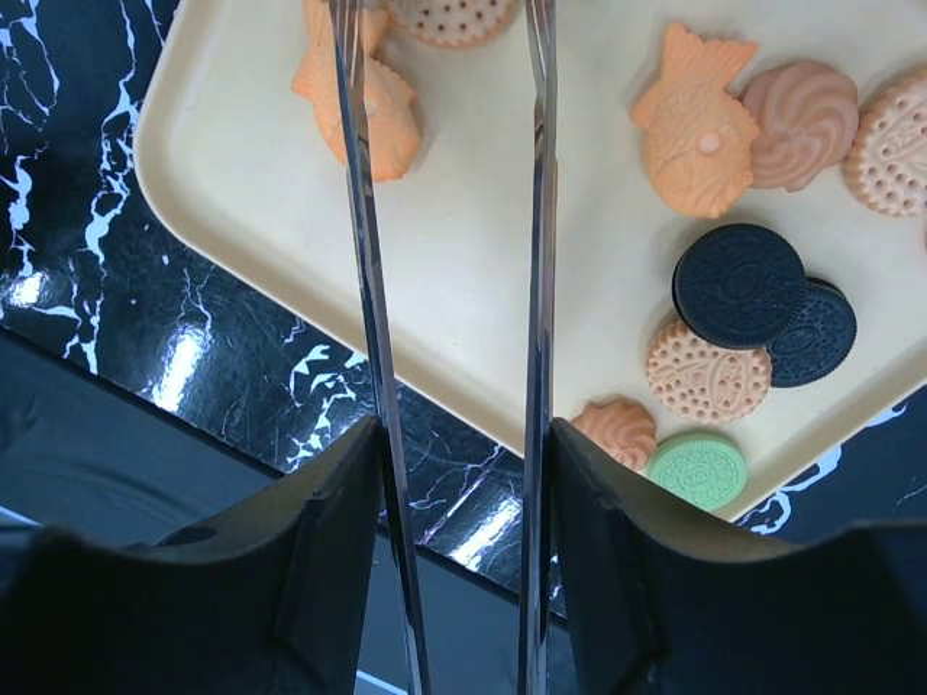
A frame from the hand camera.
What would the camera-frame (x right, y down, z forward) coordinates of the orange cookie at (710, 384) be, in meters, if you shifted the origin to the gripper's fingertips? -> [0.099, -0.007, 0.080]
